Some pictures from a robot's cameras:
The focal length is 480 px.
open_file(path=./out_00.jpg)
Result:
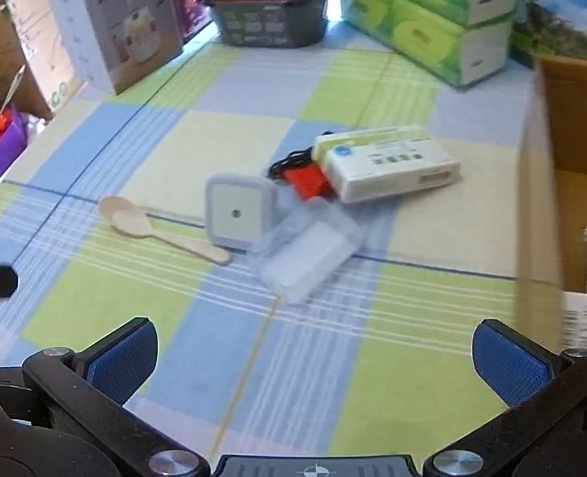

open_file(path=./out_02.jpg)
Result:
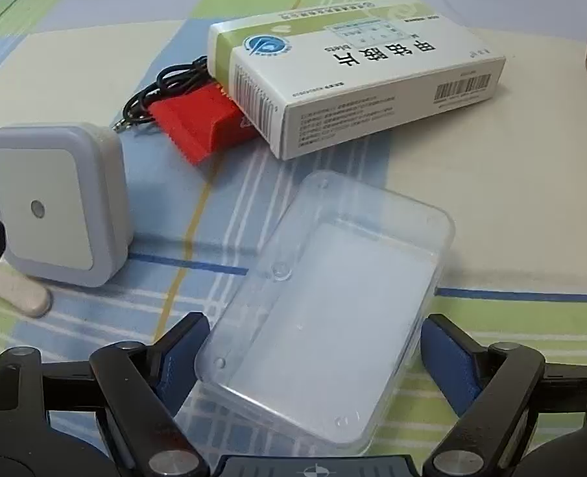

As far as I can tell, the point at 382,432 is 146 mm from the camera.
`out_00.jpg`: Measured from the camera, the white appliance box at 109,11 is 553 mm away.
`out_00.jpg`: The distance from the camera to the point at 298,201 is 462 mm.
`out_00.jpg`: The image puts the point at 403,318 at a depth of 367 mm.
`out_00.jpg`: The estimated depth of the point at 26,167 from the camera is 559 mm.
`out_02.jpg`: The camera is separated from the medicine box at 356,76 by 175 mm.
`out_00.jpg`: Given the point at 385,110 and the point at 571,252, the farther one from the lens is the point at 385,110.
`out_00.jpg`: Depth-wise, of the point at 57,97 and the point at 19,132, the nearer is the point at 19,132.
